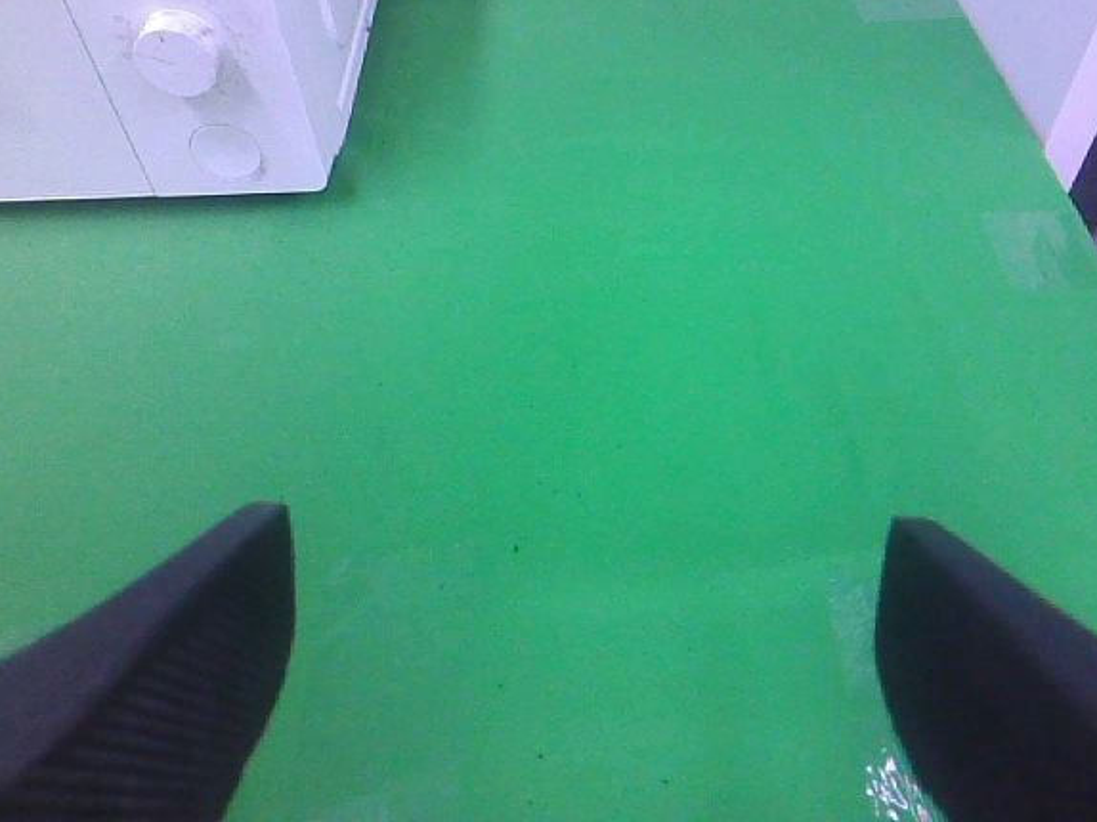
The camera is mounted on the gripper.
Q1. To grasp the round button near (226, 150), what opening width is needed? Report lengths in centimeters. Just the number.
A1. 3.4

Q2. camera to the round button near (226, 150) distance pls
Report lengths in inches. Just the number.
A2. 19.5

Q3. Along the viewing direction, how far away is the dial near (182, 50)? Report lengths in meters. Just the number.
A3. 0.433

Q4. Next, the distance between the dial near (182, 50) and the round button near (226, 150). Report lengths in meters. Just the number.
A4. 0.070

